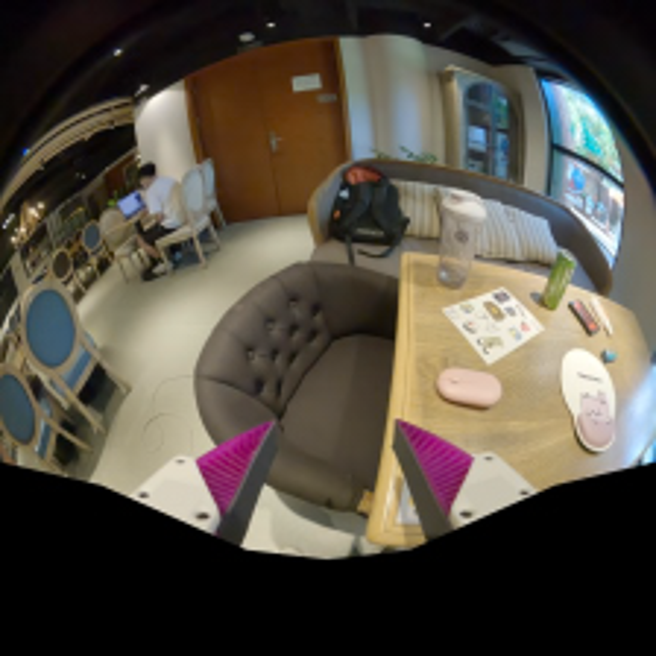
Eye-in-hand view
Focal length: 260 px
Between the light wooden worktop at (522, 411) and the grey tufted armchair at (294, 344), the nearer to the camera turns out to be the light wooden worktop.
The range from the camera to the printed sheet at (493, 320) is 440 millimetres.
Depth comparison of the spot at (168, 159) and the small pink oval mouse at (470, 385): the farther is the spot at (168, 159).
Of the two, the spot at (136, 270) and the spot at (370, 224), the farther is the spot at (136, 270).
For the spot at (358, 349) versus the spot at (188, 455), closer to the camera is the spot at (358, 349).
